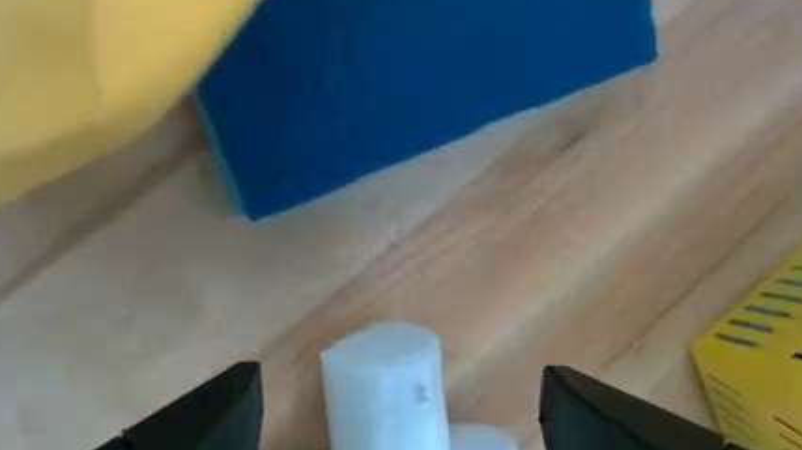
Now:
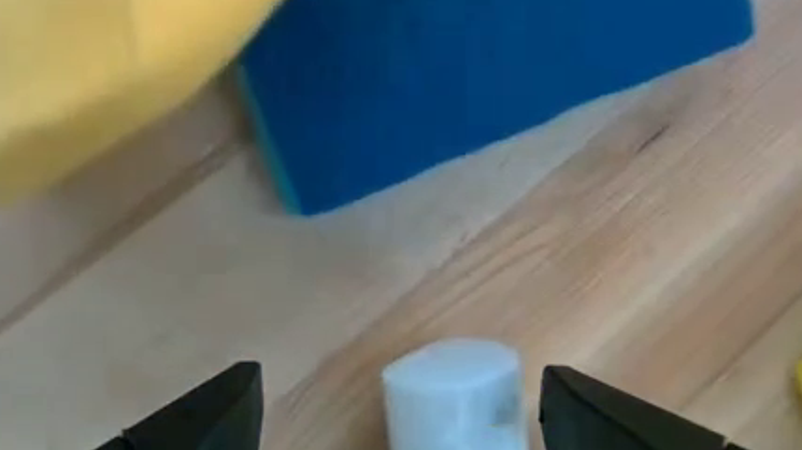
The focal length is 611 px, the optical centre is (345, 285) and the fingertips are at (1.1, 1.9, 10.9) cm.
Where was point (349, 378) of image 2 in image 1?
[295, 356]
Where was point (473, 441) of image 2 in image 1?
[399, 414]
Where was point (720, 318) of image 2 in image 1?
[628, 300]
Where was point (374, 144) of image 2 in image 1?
[316, 154]
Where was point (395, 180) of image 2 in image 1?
[335, 185]
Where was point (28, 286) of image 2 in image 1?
out of view
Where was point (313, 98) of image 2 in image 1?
[261, 112]
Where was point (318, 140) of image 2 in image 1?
[266, 151]
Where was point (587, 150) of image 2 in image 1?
[513, 153]
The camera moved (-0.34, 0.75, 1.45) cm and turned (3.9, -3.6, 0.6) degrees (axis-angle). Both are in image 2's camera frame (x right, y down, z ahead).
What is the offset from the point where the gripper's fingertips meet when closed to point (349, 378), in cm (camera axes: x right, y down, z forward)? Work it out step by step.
Match in image 1: (295, 356)
Lens distortion: small
With the camera's turn undone = (295, 356) rotated by (-3.9, 3.6, -0.6) degrees = (334, 399)
Disparity in y = 399 - 378 = 21 px
Pixels from centre = 399 - 285 = 114 px
Depth = (focal length · move down - pixels from centre · move ahead) / disparity = (611 · 0.75 - 114 · 1.45) / 21 = (458.25 - 165.3) / 21 = 292.95 / 21 = 13.9 cm
Right of the camera = (x - centre x) · depth / focal length = (349 - 345) · 13.9 / 611 = 0.1 cm
Down from the camera = (y - centre y) · depth / focal length = (378 - 285) · 13.9 / 611 = 2.1 cm
Offset = (right, down, depth) - fingertips = (0.1, 2.1, 13.9) - (1.1, 1.9, 10.9) = (-1.0, 0.2, 3.0) cm
Would closing now pinch that exact spot? no
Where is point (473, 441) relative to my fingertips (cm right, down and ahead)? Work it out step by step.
Match in image 1: (399, 414)
Lens distortion: small
With the camera's turn undone = (399, 414) rotated by (-3.9, 3.6, -0.6) degrees = (441, 459)
Disparity in x = 441 - 473 = -32 px
Pixels from centre = 441 - 345 = 96 px
Depth = (focal length · move right - pixels from centre · move ahead) / disparity = (611 · (-0.34) - 96 · 1.45) / (-32) = (-207.74 - 139.2) / (-32) = -346.94 / (-32) = 10.8 cm
Right of the camera = (x - centre x) · depth / focal length = (473 - 345) · 10.8 / 611 = 2.3 cm
Down from the camera = (y - centre y) · depth / focal length = (441 - 285) · 10.8 / 611 = 2.8 cm
Offset = (right, down, depth) - fingertips = (2.3, 2.8, 10.8) - (1.1, 1.9, 10.9) = (1.2, 0.9, -0.1) cm
Would closing now pinch that exact spot? yes
